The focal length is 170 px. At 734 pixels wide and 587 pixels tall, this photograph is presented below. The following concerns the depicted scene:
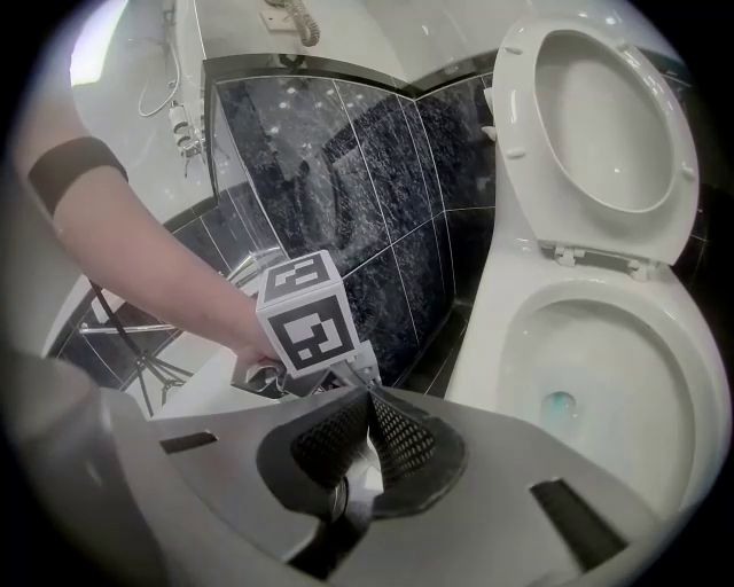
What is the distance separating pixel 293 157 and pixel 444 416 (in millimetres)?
349

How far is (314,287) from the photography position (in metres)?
0.113

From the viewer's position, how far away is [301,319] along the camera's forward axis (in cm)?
11.3

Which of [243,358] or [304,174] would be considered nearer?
[243,358]

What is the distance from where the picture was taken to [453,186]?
49.3 centimetres

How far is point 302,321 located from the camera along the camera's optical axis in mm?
114

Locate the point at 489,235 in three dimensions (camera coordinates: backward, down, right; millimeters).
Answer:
(-510, -213, 417)

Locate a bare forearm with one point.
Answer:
[150, 252]

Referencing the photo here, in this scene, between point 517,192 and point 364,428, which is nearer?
point 364,428

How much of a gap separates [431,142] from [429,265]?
41.7 centimetres

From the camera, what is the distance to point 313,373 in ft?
0.457

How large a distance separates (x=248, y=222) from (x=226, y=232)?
33 millimetres

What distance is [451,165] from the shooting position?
1.491 feet

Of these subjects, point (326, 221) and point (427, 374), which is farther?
point (427, 374)

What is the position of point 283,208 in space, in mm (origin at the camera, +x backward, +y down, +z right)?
(-232, -135, -128)

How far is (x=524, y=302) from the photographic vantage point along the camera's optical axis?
17.9 cm

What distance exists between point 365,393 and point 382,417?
0.68 inches

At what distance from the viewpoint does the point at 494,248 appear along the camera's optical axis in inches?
12.29
